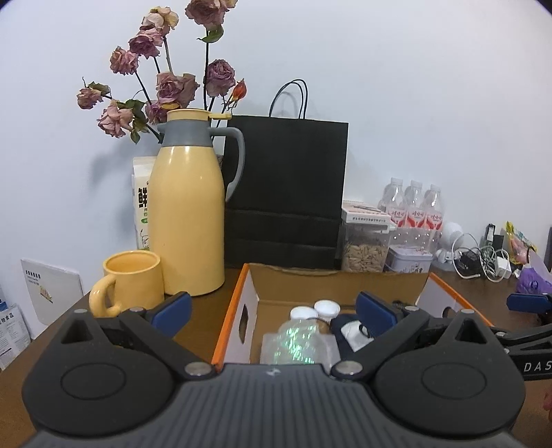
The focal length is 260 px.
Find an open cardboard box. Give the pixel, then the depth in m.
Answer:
[328, 286], 0.406 m

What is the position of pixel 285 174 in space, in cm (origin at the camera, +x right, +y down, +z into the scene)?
(2.3, -11.3, 51.8)

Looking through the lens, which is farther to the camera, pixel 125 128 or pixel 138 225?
pixel 138 225

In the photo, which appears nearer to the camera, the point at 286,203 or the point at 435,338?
the point at 435,338

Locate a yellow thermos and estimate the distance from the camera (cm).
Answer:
[188, 214], 38.7 cm

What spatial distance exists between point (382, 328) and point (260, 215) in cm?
44.5

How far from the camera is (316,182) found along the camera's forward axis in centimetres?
51.4

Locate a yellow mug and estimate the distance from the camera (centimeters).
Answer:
(133,279), 31.9 centimeters

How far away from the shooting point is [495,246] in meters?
0.590

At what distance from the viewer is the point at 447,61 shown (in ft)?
1.688

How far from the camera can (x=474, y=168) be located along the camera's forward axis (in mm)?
597

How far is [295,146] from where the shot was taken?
1.656 feet

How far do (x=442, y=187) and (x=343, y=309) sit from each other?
492mm

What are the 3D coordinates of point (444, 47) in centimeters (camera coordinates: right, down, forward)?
(51.4, -55.4, 50.1)

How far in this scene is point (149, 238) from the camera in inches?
16.06

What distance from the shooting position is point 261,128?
0.504m

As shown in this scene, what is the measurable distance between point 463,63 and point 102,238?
1.262m

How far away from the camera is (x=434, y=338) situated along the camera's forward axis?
0.078m

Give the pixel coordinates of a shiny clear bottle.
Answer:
[297, 341]

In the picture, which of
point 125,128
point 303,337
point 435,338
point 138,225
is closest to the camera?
point 435,338

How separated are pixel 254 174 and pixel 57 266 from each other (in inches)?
32.98

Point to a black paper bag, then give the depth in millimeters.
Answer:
[286,193], 526 millimeters
